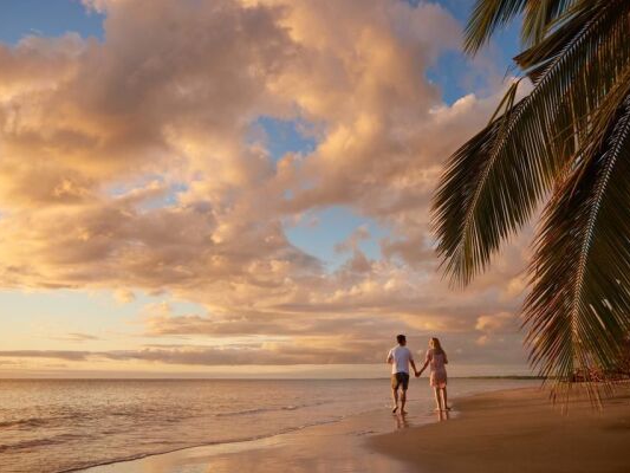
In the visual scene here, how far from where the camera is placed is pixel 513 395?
870 inches

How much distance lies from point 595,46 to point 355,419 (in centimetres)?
1274

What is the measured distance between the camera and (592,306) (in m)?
3.75

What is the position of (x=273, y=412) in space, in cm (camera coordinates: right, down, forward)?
(-164, 697, 2303)

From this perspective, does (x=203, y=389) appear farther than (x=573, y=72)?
Yes

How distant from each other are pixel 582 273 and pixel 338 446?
687cm

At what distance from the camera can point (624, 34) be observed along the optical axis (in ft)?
15.1

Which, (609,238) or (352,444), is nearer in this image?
(609,238)

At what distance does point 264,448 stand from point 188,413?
15062 mm

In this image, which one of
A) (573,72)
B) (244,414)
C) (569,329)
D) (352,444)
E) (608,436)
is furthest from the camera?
(244,414)

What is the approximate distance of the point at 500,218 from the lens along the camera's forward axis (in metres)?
4.95

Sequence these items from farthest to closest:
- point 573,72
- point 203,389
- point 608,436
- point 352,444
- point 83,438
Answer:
point 203,389
point 83,438
point 352,444
point 608,436
point 573,72

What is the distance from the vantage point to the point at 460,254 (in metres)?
5.11

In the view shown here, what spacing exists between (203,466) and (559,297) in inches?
251

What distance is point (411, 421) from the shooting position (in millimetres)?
13432

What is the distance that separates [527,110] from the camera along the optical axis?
4.97 meters

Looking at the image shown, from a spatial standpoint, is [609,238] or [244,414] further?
[244,414]

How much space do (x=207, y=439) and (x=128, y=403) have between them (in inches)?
916

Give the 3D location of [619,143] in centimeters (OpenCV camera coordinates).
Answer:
(219, -67, 417)

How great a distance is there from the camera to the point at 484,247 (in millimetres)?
4966

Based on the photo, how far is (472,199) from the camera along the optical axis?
5.07m

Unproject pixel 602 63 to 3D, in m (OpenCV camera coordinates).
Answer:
(2.31, -1.39, 4.67)

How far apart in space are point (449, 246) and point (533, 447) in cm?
405
